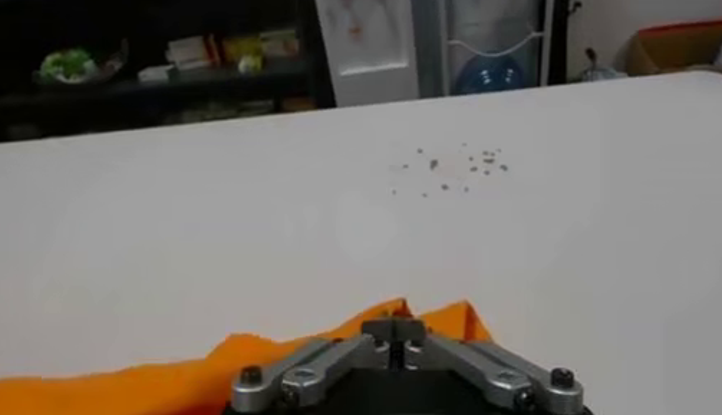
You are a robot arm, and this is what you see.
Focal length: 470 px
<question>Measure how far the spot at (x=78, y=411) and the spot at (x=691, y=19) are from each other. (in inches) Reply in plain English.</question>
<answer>Best guess: 87.3 inches.</answer>
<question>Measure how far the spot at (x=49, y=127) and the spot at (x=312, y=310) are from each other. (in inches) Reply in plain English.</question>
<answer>Best guess: 94.1 inches.</answer>
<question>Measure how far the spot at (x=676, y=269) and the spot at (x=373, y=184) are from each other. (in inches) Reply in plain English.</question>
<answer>Best guess: 10.6 inches.</answer>
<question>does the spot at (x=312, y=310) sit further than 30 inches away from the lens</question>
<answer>No.</answer>
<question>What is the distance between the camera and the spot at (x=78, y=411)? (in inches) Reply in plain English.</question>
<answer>11.8 inches from the camera.</answer>
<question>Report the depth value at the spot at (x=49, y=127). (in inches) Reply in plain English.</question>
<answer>Estimated at 87.6 inches.</answer>
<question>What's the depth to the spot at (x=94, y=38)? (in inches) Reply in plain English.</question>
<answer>That's 79.2 inches.</answer>
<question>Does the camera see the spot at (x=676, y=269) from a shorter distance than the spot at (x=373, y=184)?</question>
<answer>Yes.</answer>
